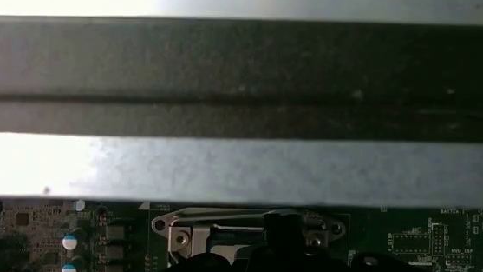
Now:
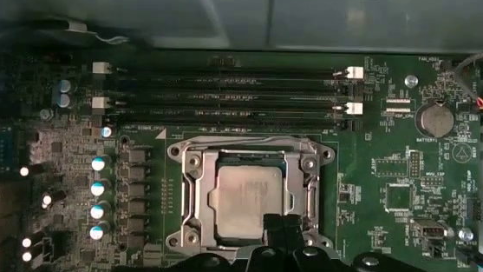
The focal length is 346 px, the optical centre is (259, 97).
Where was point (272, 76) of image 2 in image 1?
hidden
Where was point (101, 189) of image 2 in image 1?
[73, 271]
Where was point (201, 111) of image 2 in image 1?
hidden
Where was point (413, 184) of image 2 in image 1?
[436, 263]
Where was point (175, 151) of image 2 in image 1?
[160, 225]
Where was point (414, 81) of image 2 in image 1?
hidden
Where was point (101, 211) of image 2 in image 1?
out of view
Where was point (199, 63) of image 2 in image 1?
hidden
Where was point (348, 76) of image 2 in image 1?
hidden
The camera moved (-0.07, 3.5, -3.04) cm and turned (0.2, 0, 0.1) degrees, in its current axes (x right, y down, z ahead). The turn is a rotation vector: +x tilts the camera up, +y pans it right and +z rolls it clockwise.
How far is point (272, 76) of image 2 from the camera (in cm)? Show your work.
In image 1: hidden, so can't triangulate
Depth ≈ 21.2 cm
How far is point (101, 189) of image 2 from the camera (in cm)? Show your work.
In image 1: (73, 271)
Lens distortion: small
With the camera's turn undone = (73, 271) rotated by (-0.2, 0, -0.1) degrees = (73, 273)
Shift in y = 273 − 189 = 84 px
Pixels from centre = 273 − 97 = 176 px
Depth = (focal length × move down − pixels from centre × move ahead) / shift = (346 × 3.5 − 176 × (-3.04)) / 84 = (1211 − (-535.04)) / 84 = 1746.04 / 84 = 20.8 cm
